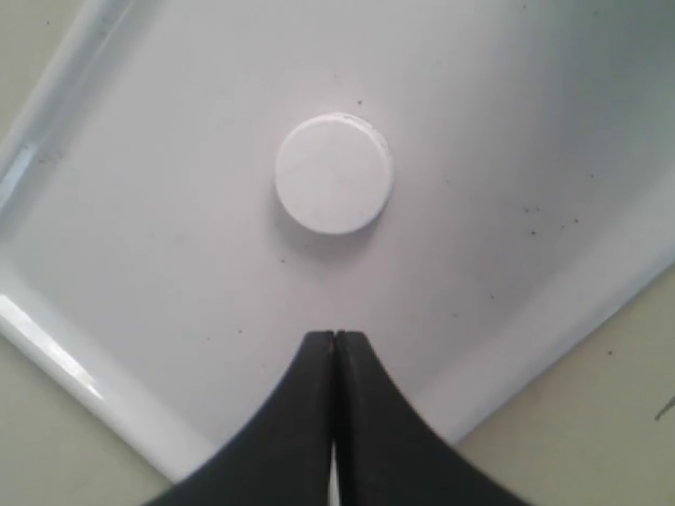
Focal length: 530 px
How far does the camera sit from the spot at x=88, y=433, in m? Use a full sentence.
Measured from the camera, the spot at x=88, y=433 is 0.239m away.
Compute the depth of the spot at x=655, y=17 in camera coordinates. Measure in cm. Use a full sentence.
From where the picture was taken, the spot at x=655, y=17 is about 15.0cm away.
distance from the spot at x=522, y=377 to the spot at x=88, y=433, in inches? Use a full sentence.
A straight line from the spot at x=522, y=377 to the spot at x=88, y=433 would be 7.3in long.
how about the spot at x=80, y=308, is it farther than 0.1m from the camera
Yes
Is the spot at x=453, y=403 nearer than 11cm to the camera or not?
No
